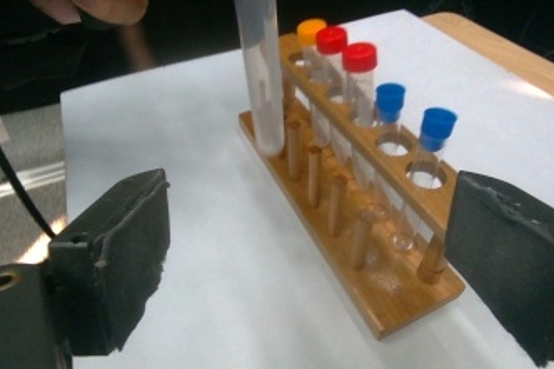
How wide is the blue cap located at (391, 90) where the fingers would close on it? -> 15 mm
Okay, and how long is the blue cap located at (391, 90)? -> 22 mm
